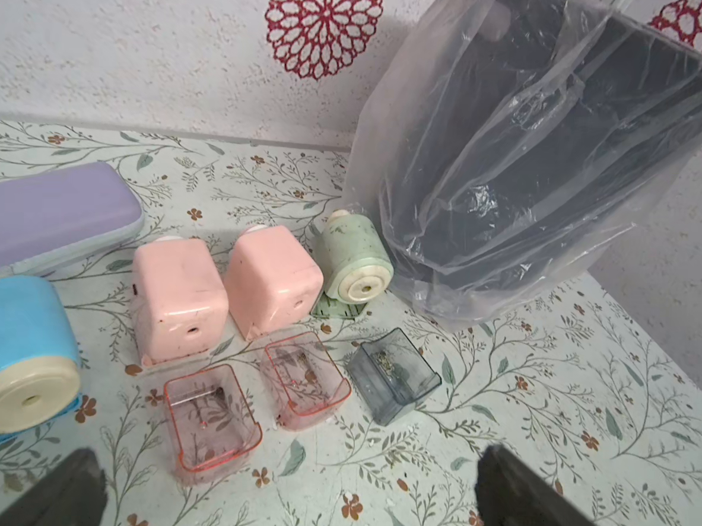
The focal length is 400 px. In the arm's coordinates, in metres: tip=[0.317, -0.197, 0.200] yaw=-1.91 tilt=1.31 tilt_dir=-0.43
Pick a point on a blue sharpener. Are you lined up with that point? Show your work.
Blue sharpener: at (10, 345)
Where the gripper would land if it went straight down: below the picture
Offset right in the picture ≈ -0.115 m
Offset up in the picture ≈ 0.077 m
Picture right, in the arm's axes = (cos(yaw), sin(yaw)) = (cos(-1.91), sin(-1.91)) = (-0.333, -0.943)
Picture up, in the arm's axes = (-sin(yaw), cos(yaw)) = (0.943, -0.333)
Move = offset right · picture right + offset up · picture up = -0.115 · (-0.333, -0.943) + 0.077 · (0.943, -0.333) = (0.111, 0.083) m
New position = tip + move = (0.317, -0.197) + (0.111, 0.083) = (0.428, -0.114) m
Distance to move = √(0.111² + 0.083²) = 0.139 m
Lined up (within 0.02 m)? 0.139 ≥ 0.02, so no
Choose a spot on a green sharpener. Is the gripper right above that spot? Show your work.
Green sharpener: at (352, 260)
Where the gripper would land if it went straight down: below the picture
Offset right in the picture ≈ 0.083 m
Offset up in the picture ≈ 0.201 m
Picture right, in the arm's axes = (cos(yaw), sin(yaw)) = (cos(-1.91), sin(-1.91)) = (-0.333, -0.943)
Picture up, in the arm's axes = (-sin(yaw), cos(yaw)) = (0.943, -0.333)
Move = offset right · picture right + offset up · picture up = 0.083 · (-0.333, -0.943) + 0.201 · (0.943, -0.333) = (0.162, -0.145) m
New position = tip + move = (0.317, -0.197) + (0.162, -0.145) = (0.479, -0.342) m
Distance to move = √(0.162² + (-0.145)²) = 0.217 m
Lined up (within 0.02 m)? 0.217 ≥ 0.02, so no
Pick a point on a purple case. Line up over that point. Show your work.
Purple case: at (10, 222)
Where the gripper would land if it went straight down: below the picture
Offset right in the picture ≈ -0.175 m
Offset up in the picture ≈ 0.189 m
Picture right, in the arm's axes = (cos(yaw), sin(yaw)) = (cos(-1.91), sin(-1.91)) = (-0.333, -0.943)
Picture up, in the arm's axes = (-sin(yaw), cos(yaw)) = (0.943, -0.333)
Move = offset right · picture right + offset up · picture up = -0.175 · (-0.333, -0.943) + 0.189 · (0.943, -0.333) = (0.237, 0.102) m
New position = tip + move = (0.317, -0.197) + (0.237, 0.102) = (0.554, -0.095) m
Distance to move = √(0.237² + 0.102²) = 0.258 m
Lined up already (within 0.02 m)? 0.258 ≥ 0.02, so no
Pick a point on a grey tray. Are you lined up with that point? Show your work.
Grey tray: at (392, 373)
Where the gripper would land if it went straight down: below the picture
Offset right in the picture ≈ 0.147 m
Offset up in the picture ≈ 0.154 m
Picture right, in the arm's axes = (cos(yaw), sin(yaw)) = (cos(-1.91), sin(-1.91)) = (-0.333, -0.943)
Picture up, in the arm's axes = (-sin(yaw), cos(yaw)) = (0.943, -0.333)
Move = offset right · picture right + offset up · picture up = 0.147 · (-0.333, -0.943) + 0.154 · (0.943, -0.333) = (0.096, -0.190) m
New position = tip + move = (0.317, -0.197) + (0.096, -0.190) = (0.413, -0.387) m
Distance to move = √(0.096² + (-0.190)²) = 0.213 m
Lined up (within 0.02 m)? 0.213 ≥ 0.02, so no
